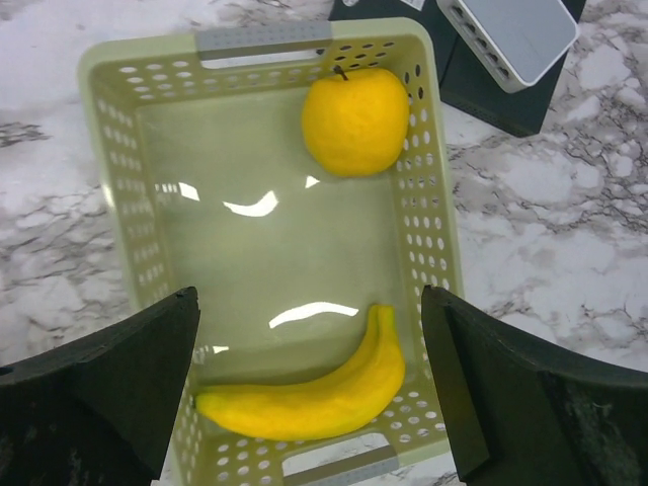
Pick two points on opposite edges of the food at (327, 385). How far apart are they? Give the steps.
Actual size ≈ 13.2 cm
Edge pixels: (235, 432), (400, 350)
Apparent size = √((400 − 235)² + (432 − 350)²) = 184 px
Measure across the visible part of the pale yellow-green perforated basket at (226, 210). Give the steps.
Actual size ≈ 20.8 cm
Edge pixels: (126, 276), (456, 232)
Apparent size = √((456 − 126)² + (276 − 232)²) = 333 px
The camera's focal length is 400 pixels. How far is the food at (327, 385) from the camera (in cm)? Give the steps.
Distance from the camera = focal length × actual size / apparent size = 400 × 13.2 / 184 = 28.7 cm
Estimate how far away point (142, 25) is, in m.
0.289
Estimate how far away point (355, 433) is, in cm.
29.3
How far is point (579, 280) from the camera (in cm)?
39.6
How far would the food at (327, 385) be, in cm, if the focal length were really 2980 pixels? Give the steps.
Distance from the camera = focal length × actual size / apparent size = 2980 × 13.2 / 184 = 213.8 cm
